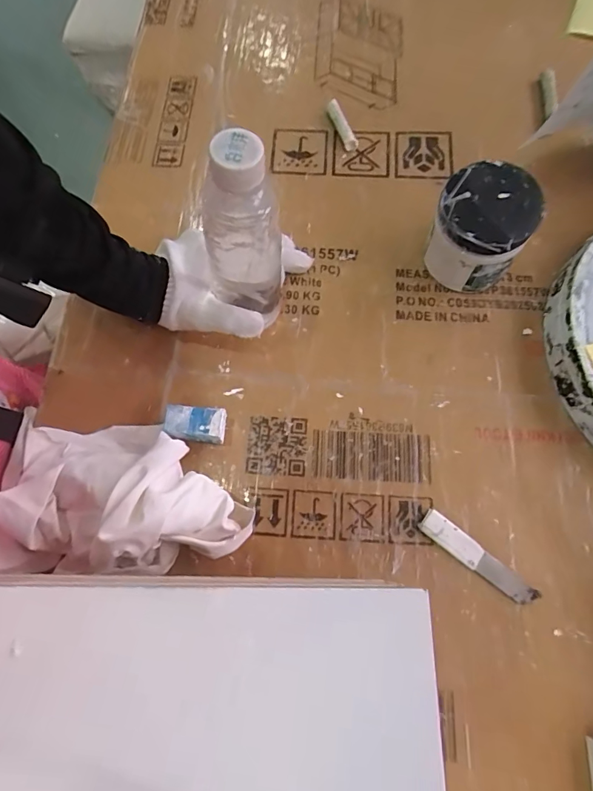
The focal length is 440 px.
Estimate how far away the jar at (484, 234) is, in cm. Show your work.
Edges: (482, 160), (482, 291)
True size ≈ 11.6 cm
Size in the image = 291 - 160 = 131 px
Depth = focal length * true size / size in the image = 440 * 11.6 / 131 = 39.0 cm
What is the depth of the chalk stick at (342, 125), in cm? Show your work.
Edges: (329, 101), (354, 151)
True size ≈ 6.0 cm
Size in the image = sqrt((354 - 329)^2 + (151 - 101)^2) = 56 px
Depth = focal length * true size / size in the image = 440 * 6.0 / 56 = 47.1 cm
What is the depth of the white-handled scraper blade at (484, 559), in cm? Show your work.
Edges: (423, 516), (533, 601)
True size ≈ 10.9 cm
Size in the image = sqrt((533 - 423)^2 + (601 - 516)^2) = 139 px
Depth = focal length * true size / size in the image = 440 * 10.9 / 139 = 34.5 cm
